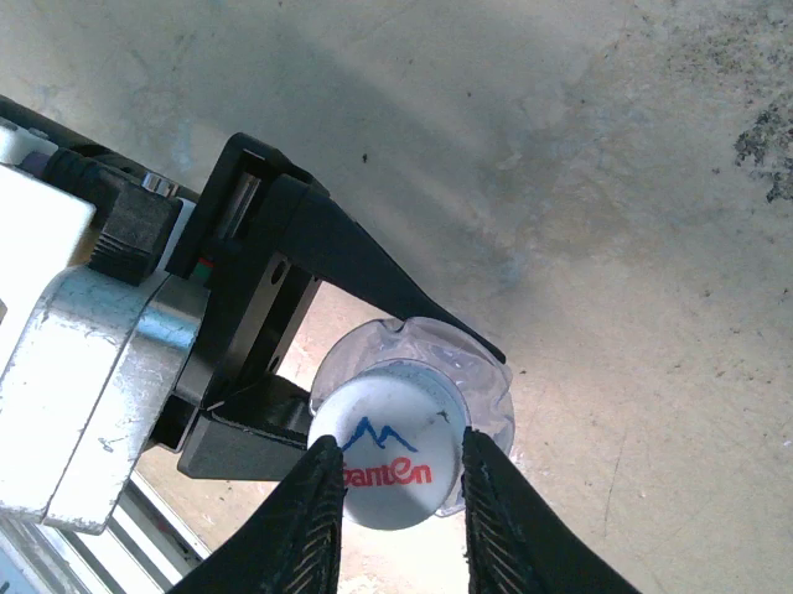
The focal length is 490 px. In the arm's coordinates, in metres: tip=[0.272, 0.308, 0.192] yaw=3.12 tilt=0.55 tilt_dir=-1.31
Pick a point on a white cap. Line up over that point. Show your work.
White cap: at (394, 420)
Spot straight below the gripper: (461, 364)
Error right in the image: about -0.002 m
Error up in the image: about 0.007 m (measured in the arm's xy plane; from this camera angle, the point appears below the landing spot)
Image right, in the arm's axes = (cos(yaw), sin(yaw)) = (cos(3.12), sin(3.12)) = (-1.000, 0.022)
Image up, in the arm's axes = (-sin(yaw), cos(yaw)) = (-0.022, -1.000)
Move = error right * image right + error up * image up = -0.002 * (-1.000, 0.022) + 0.007 * (-0.022, -1.000) = (0.002, -0.007) m
Goal = tip + move = (0.272, 0.308) + (0.002, -0.007) = (0.274, 0.301) m
Distance to move = sqrt(0.002^2 + (-0.007)^2) = 0.007 m
Lined up to begin with (within 0.02 m)? 0.007 < 0.02, so yes
